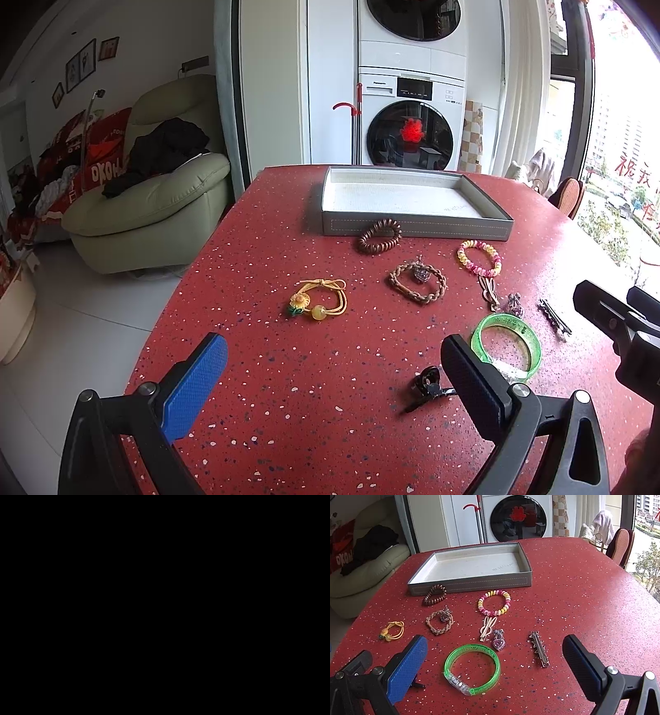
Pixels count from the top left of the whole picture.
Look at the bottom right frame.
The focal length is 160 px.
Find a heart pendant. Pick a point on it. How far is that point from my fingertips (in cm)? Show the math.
Where the fingertips would meet: pixel (495, 634), depth ≈ 12.9 cm
Heart pendant: pixel (499, 640), depth ≈ 22.6 cm
Ahead = object depth - fingertip depth = 22.6 - 12.9 = 9.7 cm
Right of the fingertips ≈ 0.6 cm
Down from the fingertips ≈ 3.6 cm
Straight-line distance = √(ahead² + right² + down²) = √(9.7² + 0.6² + 3.6²) = 10.4 cm
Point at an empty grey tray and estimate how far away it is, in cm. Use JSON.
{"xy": [472, 583], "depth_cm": 34.1}
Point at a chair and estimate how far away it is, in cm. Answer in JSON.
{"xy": [621, 545], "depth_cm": 65.3}
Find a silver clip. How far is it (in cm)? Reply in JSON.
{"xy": [539, 648], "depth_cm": 20.6}
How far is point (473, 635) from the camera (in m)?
0.251
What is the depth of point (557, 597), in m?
0.306
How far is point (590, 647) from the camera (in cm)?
19.8
